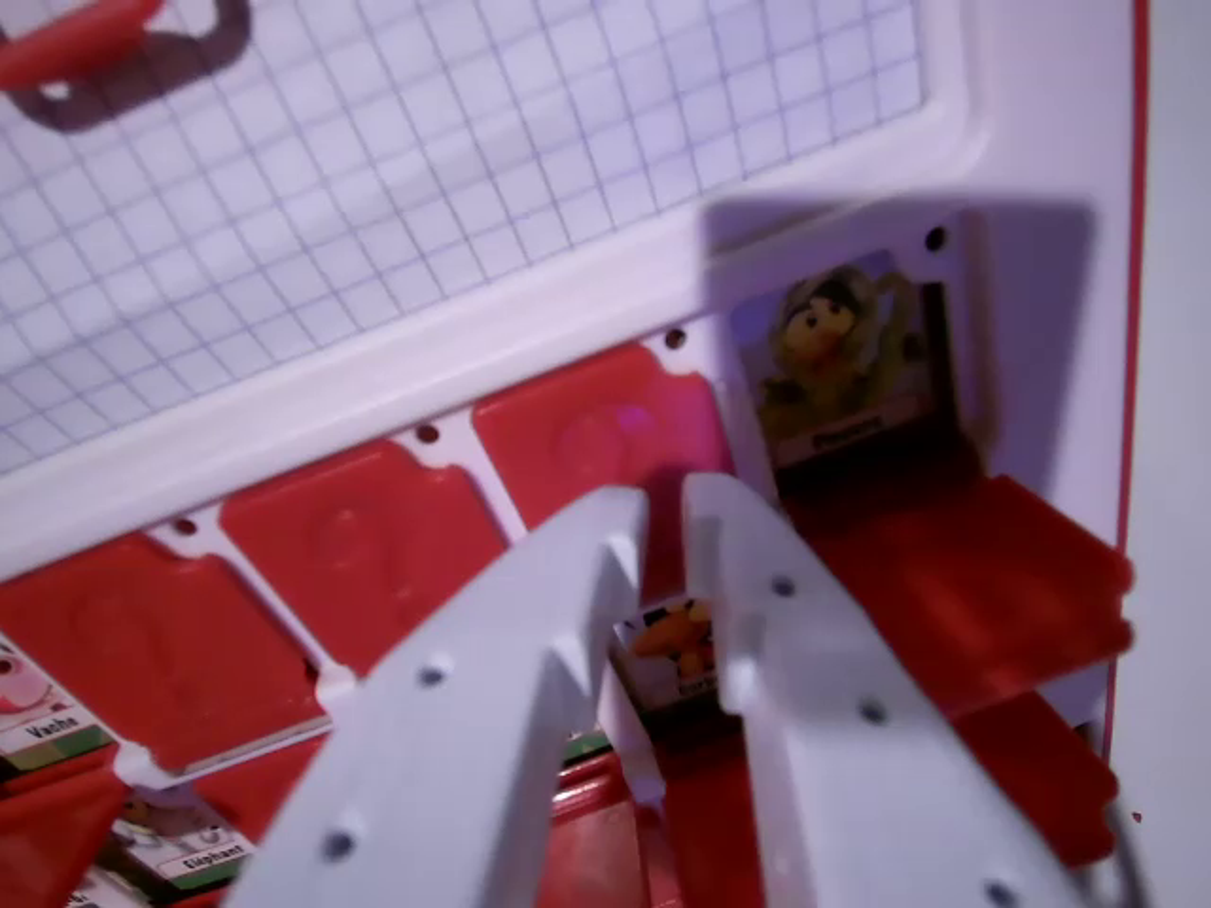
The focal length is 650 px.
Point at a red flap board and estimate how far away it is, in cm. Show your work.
Location: (368, 538)
Edges: (284, 597), (431, 470)
Apparent span = sqrt((431 - 284)**2 + (597 - 470)**2) = 194 px
Physical span ~ 2.5 cm
Distance = focal length * physical span / apparent span = 650 * 2.5 / 194 = 8.4 cm
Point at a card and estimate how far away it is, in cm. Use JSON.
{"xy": [835, 345], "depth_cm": 8.4}
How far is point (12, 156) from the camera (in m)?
0.059
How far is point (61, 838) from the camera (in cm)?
8.4
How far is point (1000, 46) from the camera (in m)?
0.062
